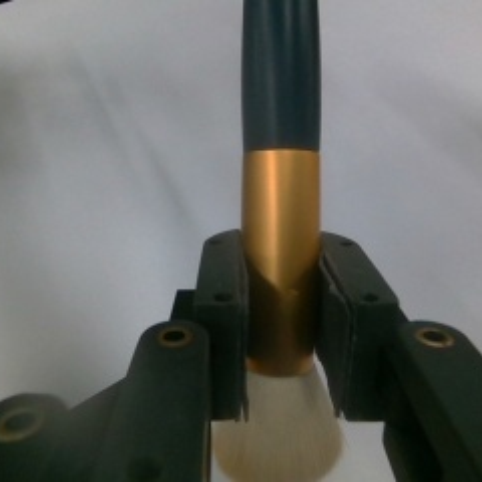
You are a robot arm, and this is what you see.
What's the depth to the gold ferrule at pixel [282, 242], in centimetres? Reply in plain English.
Relative to the camera, the gold ferrule at pixel [282, 242] sits at a depth of 7.6 centimetres.

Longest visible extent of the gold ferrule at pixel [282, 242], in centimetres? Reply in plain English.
The true length of the gold ferrule at pixel [282, 242], not its pixel size, is 4.1 centimetres.

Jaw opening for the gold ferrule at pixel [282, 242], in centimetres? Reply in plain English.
The gold ferrule at pixel [282, 242] is roughly 1.2 centimetres across.

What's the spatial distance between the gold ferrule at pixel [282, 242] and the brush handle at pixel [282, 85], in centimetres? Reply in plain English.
The actual distance between the gold ferrule at pixel [282, 242] and the brush handle at pixel [282, 85] is close to 2.6 centimetres.

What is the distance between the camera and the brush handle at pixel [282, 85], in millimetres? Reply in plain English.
Seen from the camera, the brush handle at pixel [282, 85] lies at a depth of 72 millimetres.

